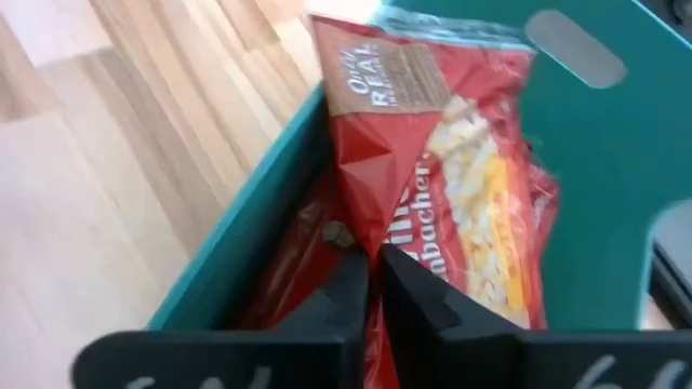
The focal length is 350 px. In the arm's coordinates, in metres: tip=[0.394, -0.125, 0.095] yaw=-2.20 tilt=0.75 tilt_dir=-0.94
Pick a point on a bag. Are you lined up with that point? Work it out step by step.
Bag: pixel (362, 220)
Spot straight below the gripper: (310, 286)
Error right in the image: about -0.009 m (measured parallel to the ground, though from here the point appears right of the landing spot)
Error up in the image: about 0.007 m
Image right, in the arm's axes = (cos(yaw), sin(yaw)) = (cos(-2.20), sin(-2.20)) = (-0.589, -0.808)
Image up, in the arm's axes = (-sin(yaw), cos(yaw)) = (0.808, -0.589)
Move = error right * image right + error up * image up = -0.009 * (-0.589, -0.808) + 0.007 * (0.808, -0.589) = (0.011, 0.003) m
Goal = tip + move = (0.394, -0.125) + (0.011, 0.003) = (0.405, -0.122) m
Length of the move = sqrt(0.011^2 + 0.003^2) = 0.011 m
Lined up (within 0.02 m)? 0.011 < 0.02, so yes
